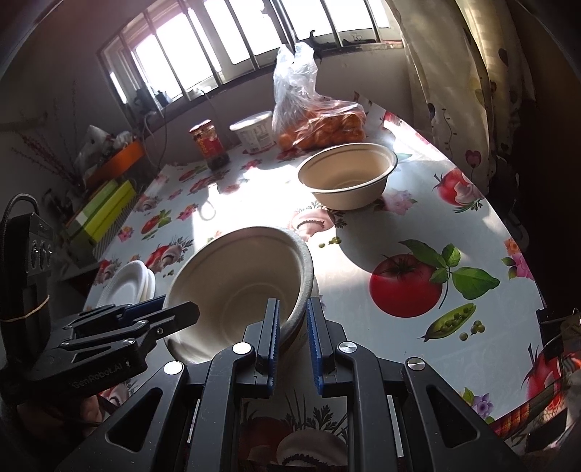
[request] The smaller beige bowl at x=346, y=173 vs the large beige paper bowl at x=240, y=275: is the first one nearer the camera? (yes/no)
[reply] No.
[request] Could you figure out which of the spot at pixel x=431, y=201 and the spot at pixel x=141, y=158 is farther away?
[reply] spot at pixel x=141, y=158
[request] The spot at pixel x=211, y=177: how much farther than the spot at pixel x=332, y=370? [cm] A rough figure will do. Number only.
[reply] 47
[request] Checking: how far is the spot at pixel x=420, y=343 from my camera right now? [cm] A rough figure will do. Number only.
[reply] 14
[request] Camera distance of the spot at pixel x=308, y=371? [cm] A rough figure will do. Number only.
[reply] 16
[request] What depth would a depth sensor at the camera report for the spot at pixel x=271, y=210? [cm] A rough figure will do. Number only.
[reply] 33
